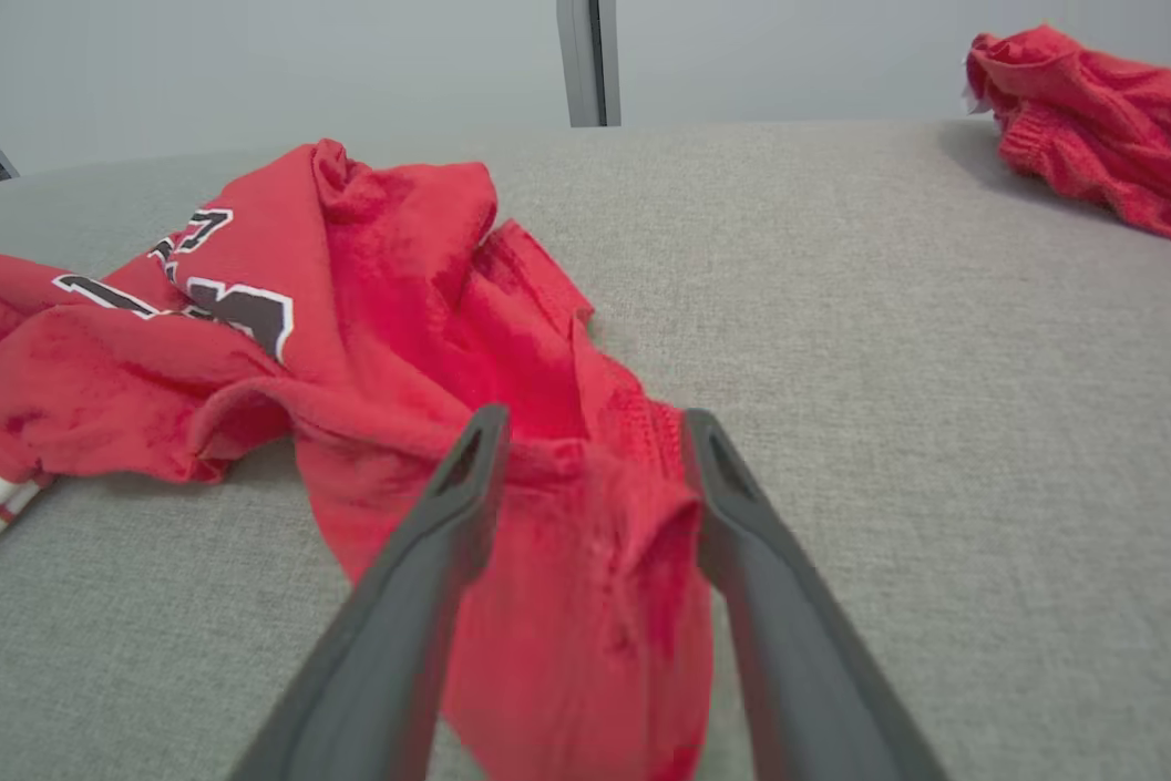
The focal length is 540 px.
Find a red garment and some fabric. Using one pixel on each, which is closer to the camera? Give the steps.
Red garment: at (1112, 129), depth ≈ 22.9 cm
Fabric: at (1004, 386), depth ≈ 17.3 cm
Compare the depths: 17.3 < 22.9
Closer: fabric
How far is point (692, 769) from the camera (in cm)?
11.5
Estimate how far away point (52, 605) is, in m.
0.152
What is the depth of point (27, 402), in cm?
16.8
